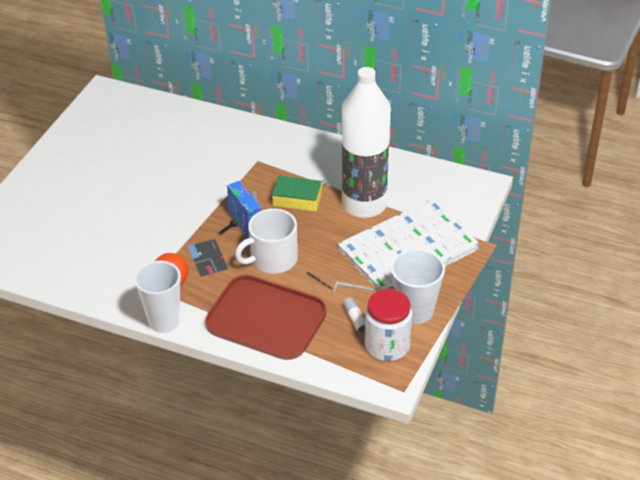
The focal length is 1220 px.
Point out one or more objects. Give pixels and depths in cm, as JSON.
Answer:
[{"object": "tray", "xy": [266, 317], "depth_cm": 216.3}, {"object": "card", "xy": [208, 257], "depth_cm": 227.5}]

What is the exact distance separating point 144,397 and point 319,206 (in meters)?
0.999

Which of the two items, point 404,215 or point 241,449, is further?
point 241,449

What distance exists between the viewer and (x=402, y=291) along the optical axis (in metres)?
2.091

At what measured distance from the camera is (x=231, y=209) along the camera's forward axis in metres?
2.334

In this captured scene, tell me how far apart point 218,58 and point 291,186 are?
0.421 m

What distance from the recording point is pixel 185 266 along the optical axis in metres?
2.193

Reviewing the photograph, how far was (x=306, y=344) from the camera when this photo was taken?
6.907 ft

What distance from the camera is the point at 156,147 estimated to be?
2507 mm

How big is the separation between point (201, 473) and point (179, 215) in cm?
86.0

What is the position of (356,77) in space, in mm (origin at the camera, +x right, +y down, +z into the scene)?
(75, -335, 2517)

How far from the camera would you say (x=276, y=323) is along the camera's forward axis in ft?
7.060

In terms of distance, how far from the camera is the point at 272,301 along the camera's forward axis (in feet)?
7.185

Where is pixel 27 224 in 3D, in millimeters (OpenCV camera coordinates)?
(-562, -30, 2348)

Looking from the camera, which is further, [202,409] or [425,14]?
[202,409]

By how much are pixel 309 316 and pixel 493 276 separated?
0.719m

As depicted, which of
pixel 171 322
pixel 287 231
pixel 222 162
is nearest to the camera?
pixel 171 322

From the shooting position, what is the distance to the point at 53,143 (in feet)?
8.271
